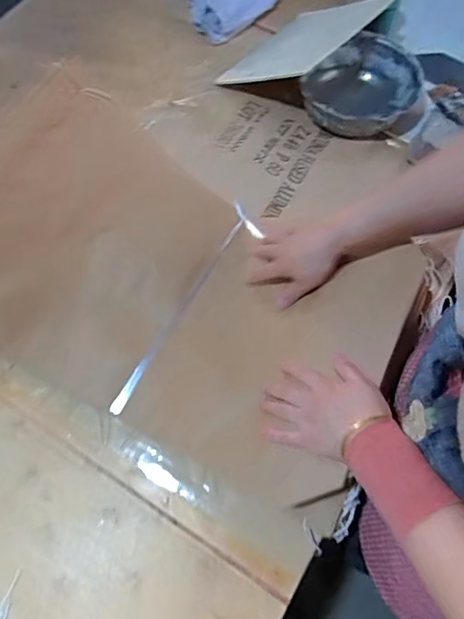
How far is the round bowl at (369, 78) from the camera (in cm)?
87.5
